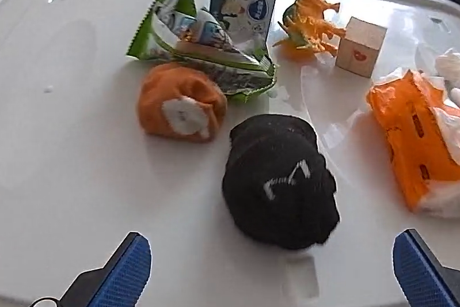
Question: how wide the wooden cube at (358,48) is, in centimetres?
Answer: 3.3

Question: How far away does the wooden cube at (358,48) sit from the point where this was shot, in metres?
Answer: 0.280

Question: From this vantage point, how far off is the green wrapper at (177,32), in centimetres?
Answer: 22.4

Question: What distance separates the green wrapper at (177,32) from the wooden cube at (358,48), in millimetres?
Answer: 146

